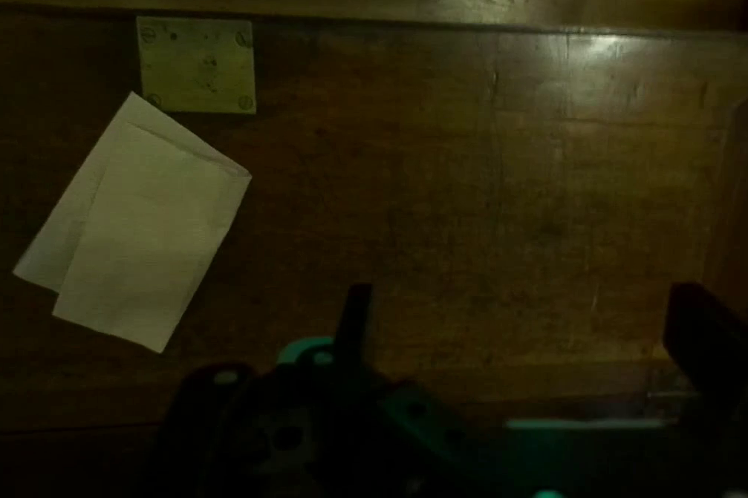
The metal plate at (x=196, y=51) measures 0.080 meters across.
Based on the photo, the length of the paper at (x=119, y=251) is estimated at 0.182 meters.
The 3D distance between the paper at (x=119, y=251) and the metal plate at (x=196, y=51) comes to 0.167 meters.
